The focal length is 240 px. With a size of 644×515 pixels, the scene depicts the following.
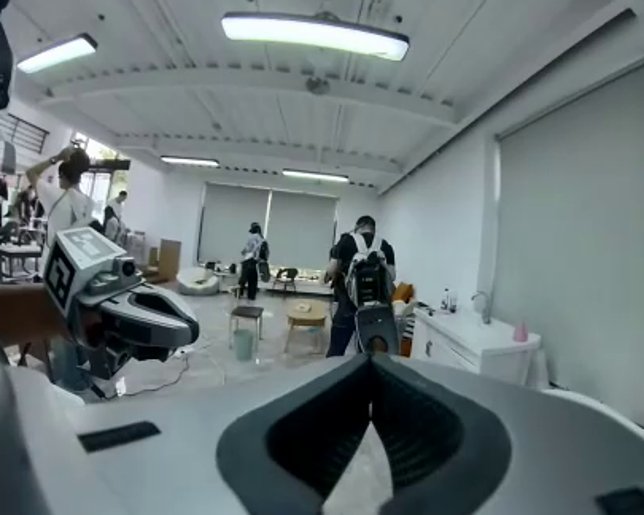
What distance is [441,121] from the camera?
198.4 centimetres

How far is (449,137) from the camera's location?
7.476ft

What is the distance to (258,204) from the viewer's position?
486.1cm

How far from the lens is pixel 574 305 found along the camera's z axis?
3.287 feet

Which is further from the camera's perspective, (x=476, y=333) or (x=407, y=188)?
(x=407, y=188)

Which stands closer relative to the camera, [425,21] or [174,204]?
[425,21]

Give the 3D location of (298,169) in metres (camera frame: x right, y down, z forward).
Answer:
(-0.491, -1.662, 4.444)

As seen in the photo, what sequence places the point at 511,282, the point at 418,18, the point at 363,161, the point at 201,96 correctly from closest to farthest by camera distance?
the point at 418,18 < the point at 511,282 < the point at 201,96 < the point at 363,161

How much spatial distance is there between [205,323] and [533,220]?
401.5 centimetres

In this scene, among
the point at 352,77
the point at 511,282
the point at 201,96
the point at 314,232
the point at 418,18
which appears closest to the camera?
the point at 418,18

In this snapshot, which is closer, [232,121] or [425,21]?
[425,21]

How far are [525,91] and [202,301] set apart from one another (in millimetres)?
5406

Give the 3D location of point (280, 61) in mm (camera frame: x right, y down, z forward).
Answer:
(-451, -1736, 1798)

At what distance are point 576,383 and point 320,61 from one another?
283.9 cm

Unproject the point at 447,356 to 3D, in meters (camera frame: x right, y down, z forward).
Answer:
(0.857, 0.727, 1.497)

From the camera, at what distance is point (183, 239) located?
4.98 m

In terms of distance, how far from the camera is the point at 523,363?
1.16 meters

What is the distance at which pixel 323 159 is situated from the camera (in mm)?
3873

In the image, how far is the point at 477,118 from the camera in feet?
6.20

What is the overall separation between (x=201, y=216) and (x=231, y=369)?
143.73 inches

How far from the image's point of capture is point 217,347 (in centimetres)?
269.2

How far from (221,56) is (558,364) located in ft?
12.01

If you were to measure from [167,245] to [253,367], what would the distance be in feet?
13.76
